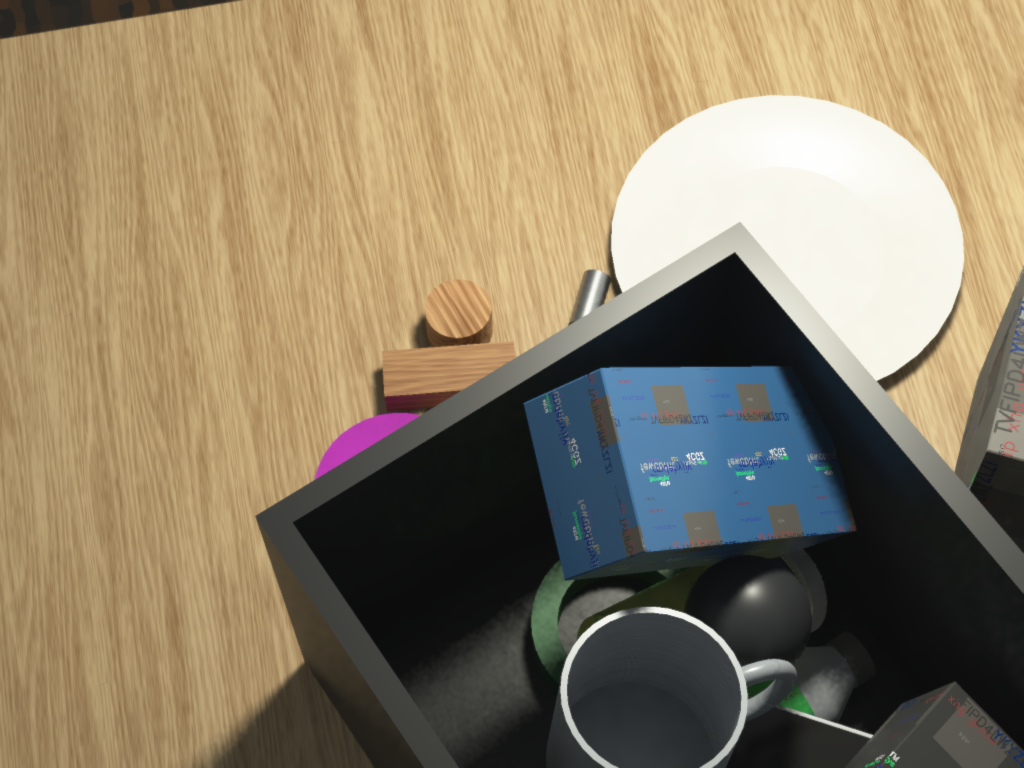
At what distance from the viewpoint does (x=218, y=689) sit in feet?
3.941

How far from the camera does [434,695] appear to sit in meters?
1.194

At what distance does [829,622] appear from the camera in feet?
3.967

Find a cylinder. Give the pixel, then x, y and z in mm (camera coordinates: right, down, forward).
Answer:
(458, 314), at (-34, -44, 1278)

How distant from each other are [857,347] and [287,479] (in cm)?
36.6

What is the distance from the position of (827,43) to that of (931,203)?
0.492 feet

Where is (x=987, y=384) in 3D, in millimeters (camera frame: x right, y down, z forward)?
(275, 0, 1177)

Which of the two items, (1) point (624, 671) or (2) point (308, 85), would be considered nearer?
(1) point (624, 671)

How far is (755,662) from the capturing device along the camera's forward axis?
995 millimetres

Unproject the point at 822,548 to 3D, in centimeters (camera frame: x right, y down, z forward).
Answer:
(18.3, 9.7, 120.2)

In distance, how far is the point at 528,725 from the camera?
46.64 inches

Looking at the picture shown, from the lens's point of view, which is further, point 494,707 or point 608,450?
point 494,707

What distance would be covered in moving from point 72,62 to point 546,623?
53.2cm

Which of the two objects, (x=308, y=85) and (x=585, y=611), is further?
(x=308, y=85)

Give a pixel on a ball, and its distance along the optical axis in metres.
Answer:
[753,608], 1.035 metres

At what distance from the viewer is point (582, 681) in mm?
1037

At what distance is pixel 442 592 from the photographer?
1215mm

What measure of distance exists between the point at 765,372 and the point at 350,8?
1.633ft

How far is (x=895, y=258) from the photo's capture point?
1.316 metres
